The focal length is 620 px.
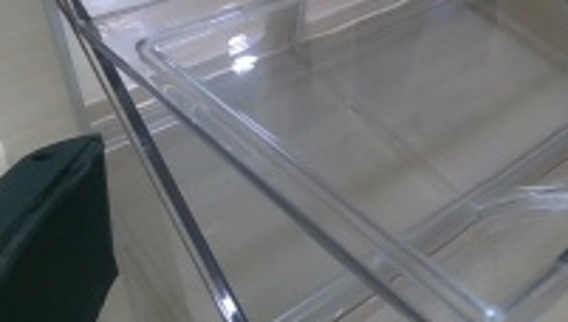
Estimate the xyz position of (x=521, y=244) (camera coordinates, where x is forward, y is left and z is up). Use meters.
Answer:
(0.234, -0.090, -0.031)

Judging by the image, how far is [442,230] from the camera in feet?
0.765

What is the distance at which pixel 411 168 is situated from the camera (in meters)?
0.252

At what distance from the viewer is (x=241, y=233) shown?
0.730 feet

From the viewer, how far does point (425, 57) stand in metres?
0.299

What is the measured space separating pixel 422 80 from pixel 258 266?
0.129 m

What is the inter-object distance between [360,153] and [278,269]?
6.5 cm

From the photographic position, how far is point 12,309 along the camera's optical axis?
69 millimetres

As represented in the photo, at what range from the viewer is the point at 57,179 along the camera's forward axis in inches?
3.24

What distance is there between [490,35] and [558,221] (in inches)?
4.61

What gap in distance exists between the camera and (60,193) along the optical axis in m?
0.080

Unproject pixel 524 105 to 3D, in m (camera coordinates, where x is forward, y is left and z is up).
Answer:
(0.285, -0.112, 0.026)

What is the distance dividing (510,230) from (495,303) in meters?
0.034

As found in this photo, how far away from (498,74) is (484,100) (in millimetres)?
22

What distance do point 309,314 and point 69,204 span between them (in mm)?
137

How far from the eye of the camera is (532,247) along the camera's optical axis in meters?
0.234

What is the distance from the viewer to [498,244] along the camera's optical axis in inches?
9.14

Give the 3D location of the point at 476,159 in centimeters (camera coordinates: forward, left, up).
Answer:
(25.9, -8.1, 0.1)
